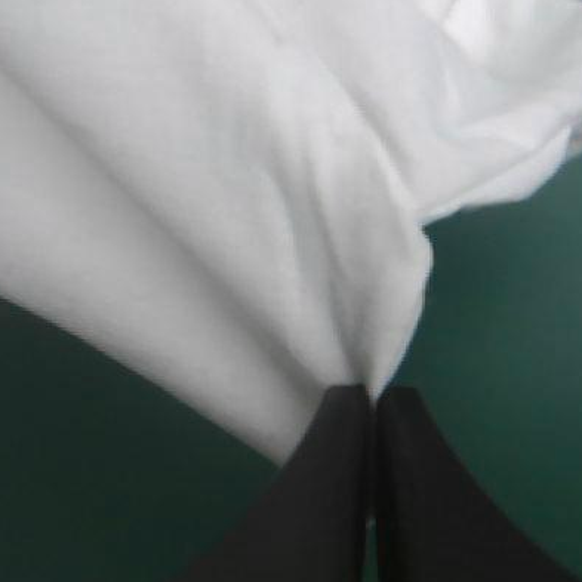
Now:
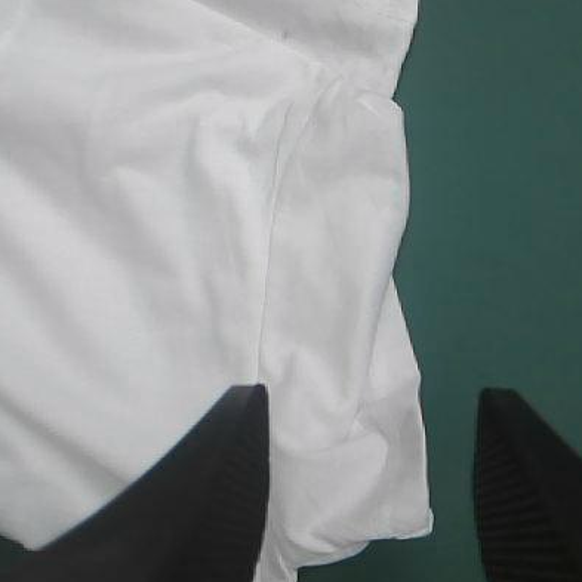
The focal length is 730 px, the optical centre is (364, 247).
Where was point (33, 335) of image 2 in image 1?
out of view
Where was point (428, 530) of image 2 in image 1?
out of view
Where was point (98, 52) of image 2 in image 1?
out of view
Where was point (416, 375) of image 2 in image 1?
out of view
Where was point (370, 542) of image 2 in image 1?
out of view
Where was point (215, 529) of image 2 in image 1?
on the gripper
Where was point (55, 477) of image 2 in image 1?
out of view
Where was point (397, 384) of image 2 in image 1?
out of view
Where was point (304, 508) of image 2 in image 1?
out of view
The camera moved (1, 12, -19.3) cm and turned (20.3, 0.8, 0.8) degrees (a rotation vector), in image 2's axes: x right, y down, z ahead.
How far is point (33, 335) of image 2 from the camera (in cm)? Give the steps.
Same point in image 1: out of view, so can't triangulate
Estimated depth ≈ 35.3 cm
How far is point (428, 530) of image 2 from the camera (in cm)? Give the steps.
Same point in image 1: out of view, so can't triangulate
Estimated depth ≈ 34.2 cm
